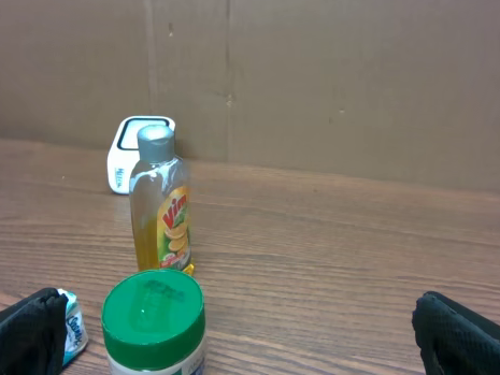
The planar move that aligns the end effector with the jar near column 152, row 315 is 60 mm left and 93 mm down.
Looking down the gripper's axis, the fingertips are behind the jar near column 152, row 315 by 87 mm.
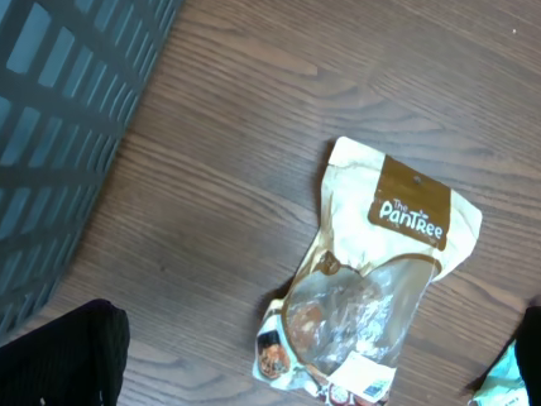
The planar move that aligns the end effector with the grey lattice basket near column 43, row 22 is 110 mm left and 57 mm up.
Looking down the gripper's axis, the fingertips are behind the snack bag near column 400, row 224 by 211 mm.
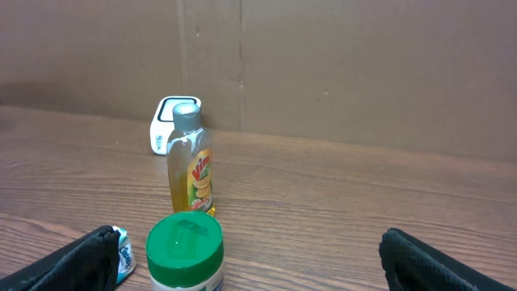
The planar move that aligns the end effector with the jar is 60 mm left and 93 mm down.
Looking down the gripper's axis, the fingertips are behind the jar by 88 mm.
